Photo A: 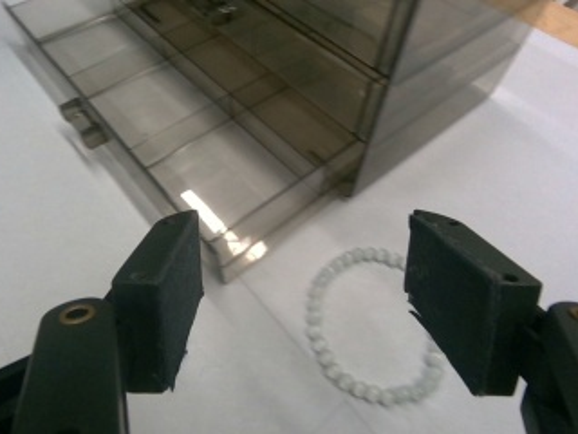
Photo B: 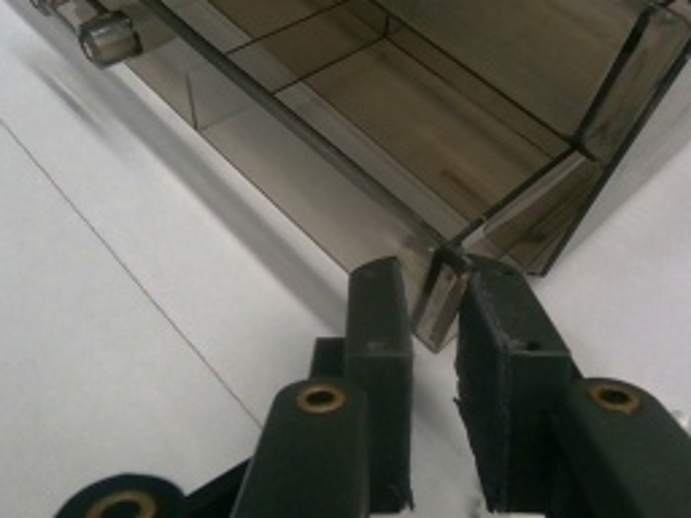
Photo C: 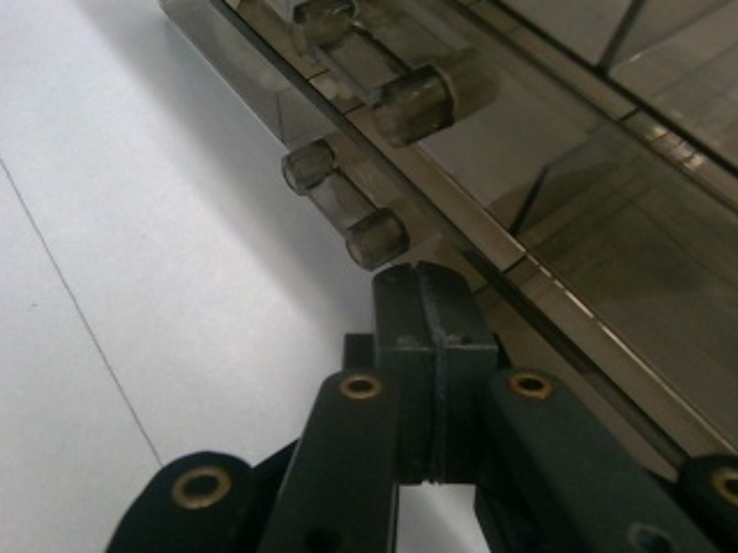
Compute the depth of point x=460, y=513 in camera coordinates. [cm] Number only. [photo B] 10.7
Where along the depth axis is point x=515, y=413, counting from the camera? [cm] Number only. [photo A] 15.1
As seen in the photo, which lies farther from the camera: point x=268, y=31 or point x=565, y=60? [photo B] point x=268, y=31
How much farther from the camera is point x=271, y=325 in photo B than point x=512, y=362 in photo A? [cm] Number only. 5.4
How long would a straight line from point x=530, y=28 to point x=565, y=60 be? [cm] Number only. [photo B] 0.9
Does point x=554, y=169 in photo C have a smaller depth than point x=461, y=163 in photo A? yes
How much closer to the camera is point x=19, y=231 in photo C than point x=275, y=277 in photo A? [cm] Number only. 4.7
